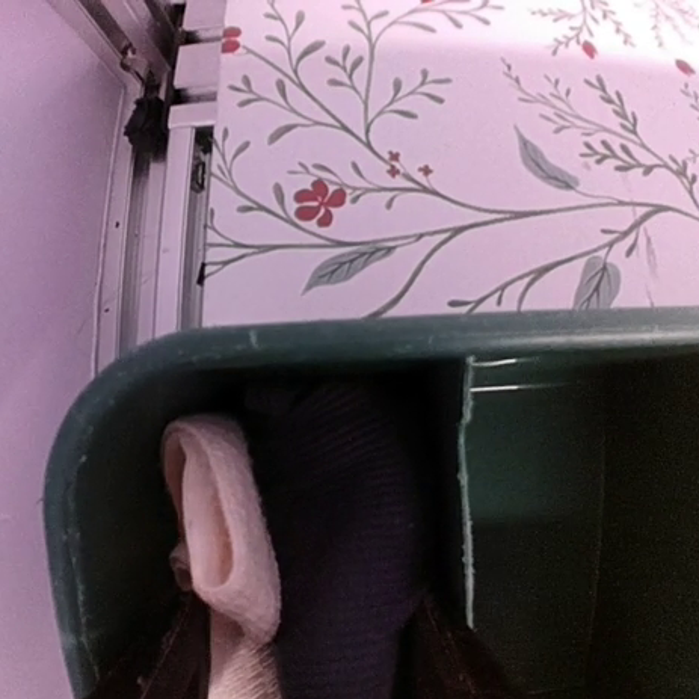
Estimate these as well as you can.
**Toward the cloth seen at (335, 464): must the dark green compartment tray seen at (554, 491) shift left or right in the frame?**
left

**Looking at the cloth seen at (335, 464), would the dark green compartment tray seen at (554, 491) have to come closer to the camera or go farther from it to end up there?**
closer

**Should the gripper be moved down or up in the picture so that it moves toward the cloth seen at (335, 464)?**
up

